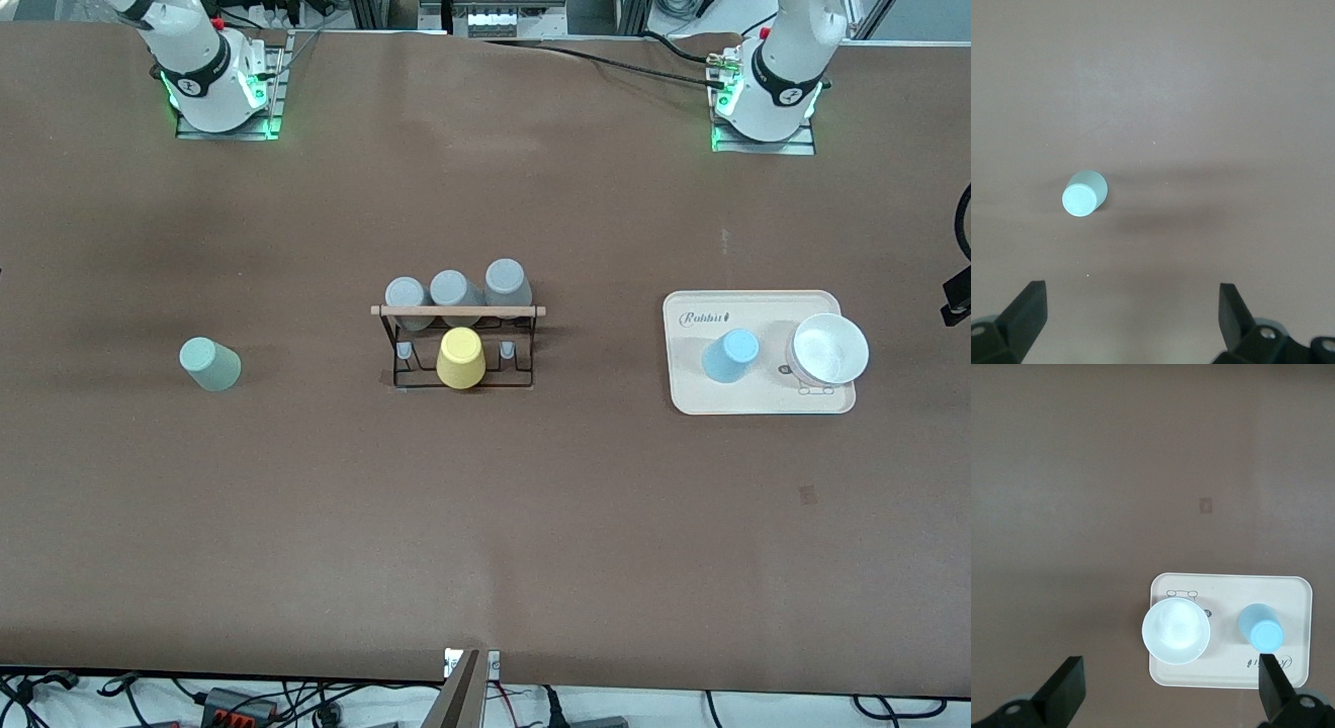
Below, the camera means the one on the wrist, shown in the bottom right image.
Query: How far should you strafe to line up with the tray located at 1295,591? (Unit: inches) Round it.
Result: Seen from the wrist camera, the tray located at 1295,591 is offset from the fingertips by 8 inches to the right.
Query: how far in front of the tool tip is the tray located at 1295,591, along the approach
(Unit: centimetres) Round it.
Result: Looking down the gripper's axis, the fingertips are behind the tray located at 1295,591 by 39 centimetres.
